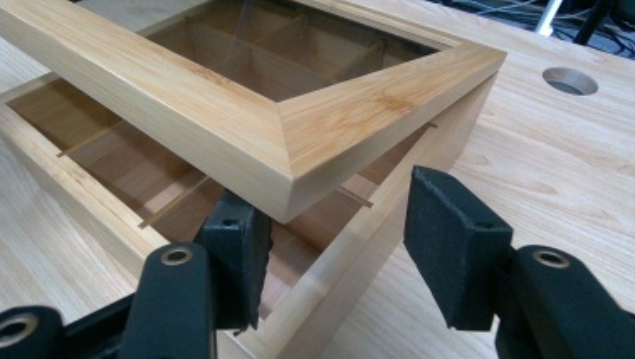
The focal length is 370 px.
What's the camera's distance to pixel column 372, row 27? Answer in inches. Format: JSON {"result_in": 10.8}
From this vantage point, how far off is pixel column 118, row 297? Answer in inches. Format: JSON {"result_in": 8.1}
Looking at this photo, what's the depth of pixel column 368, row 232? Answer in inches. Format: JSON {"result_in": 6.1}
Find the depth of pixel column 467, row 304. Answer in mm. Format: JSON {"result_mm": 76}
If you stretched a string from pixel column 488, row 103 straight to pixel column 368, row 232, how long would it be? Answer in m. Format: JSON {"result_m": 0.250}
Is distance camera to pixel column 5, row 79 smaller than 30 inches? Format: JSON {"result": true}
